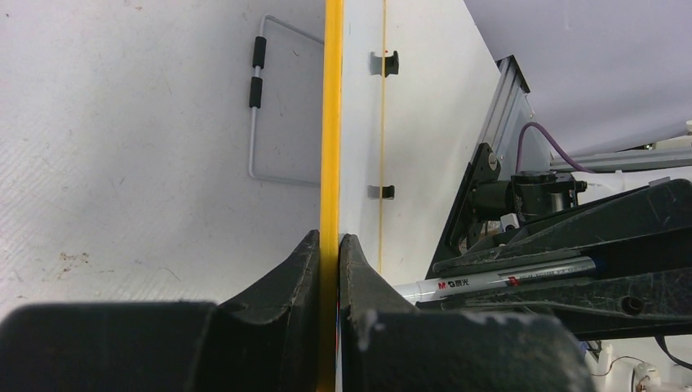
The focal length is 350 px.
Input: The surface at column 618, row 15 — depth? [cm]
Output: 54.1 cm.
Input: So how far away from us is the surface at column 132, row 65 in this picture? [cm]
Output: I'd estimate 25.4 cm.
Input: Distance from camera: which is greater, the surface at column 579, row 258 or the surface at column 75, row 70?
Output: Probably the surface at column 75, row 70.
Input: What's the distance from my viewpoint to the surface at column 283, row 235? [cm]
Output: 33.5 cm or so.
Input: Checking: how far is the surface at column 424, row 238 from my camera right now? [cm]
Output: Around 48.3 cm.
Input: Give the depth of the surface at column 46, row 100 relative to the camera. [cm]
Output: Around 22.2 cm.
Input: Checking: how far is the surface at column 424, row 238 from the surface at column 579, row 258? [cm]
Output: Roughly 31.4 cm in a straight line.
